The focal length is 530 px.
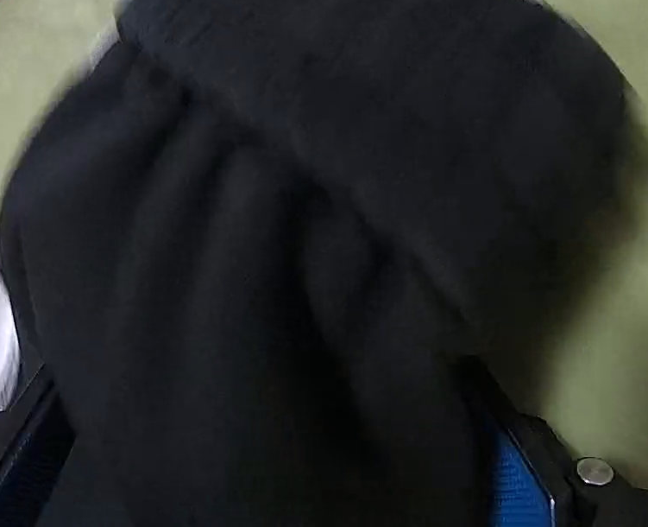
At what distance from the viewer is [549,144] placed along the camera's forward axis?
0.294 ft

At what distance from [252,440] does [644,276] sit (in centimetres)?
8.1

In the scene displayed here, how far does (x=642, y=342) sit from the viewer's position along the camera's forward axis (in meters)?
0.090

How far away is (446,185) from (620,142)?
42 mm

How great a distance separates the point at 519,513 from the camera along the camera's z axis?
7.7 centimetres

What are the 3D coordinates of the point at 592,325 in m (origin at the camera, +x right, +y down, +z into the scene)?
(0.054, 0.013, 0.097)

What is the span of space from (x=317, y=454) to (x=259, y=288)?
0.032m

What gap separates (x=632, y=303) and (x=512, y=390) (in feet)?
0.098

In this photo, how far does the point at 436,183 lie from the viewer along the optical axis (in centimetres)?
9.0

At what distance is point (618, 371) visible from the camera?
0.299ft

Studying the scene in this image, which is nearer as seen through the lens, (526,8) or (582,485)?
(582,485)

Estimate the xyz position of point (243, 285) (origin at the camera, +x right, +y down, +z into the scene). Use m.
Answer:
(-0.014, 0.004, 0.096)

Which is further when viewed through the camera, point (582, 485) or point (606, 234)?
point (606, 234)

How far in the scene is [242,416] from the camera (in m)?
0.088

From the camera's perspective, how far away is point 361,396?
9.6 centimetres

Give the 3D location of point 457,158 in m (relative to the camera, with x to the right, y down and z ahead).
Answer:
(0.024, -0.018, 0.091)

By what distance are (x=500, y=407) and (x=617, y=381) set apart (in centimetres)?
2.4

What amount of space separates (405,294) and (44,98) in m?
0.388

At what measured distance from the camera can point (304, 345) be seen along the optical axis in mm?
96

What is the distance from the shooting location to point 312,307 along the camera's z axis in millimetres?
99
